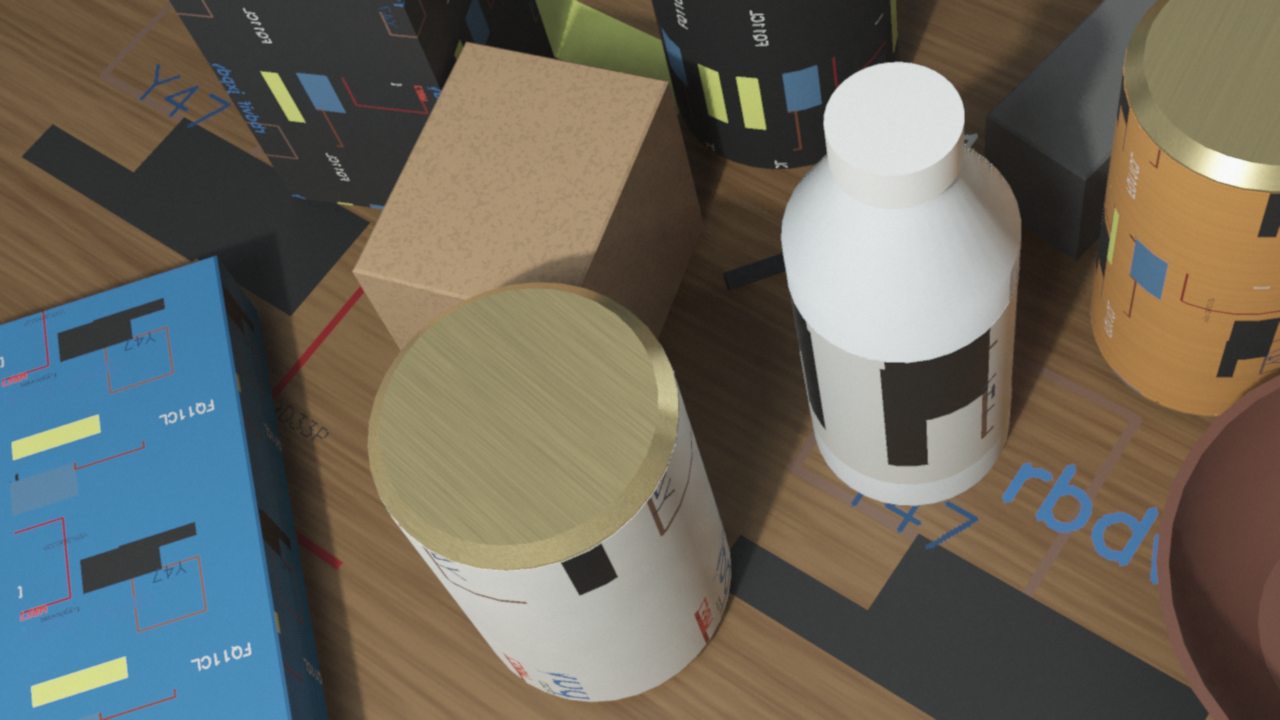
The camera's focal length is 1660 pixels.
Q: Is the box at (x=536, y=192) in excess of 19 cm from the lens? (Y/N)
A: Y.
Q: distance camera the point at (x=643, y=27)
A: 57.2 cm.
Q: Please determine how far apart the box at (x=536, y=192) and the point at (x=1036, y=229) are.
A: 15.7 cm.
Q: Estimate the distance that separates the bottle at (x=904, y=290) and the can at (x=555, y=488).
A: 9.1 cm.
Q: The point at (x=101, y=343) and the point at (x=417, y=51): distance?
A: 13.5 cm.
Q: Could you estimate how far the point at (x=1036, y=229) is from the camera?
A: 50.5 cm.
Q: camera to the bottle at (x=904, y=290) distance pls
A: 37.9 cm.
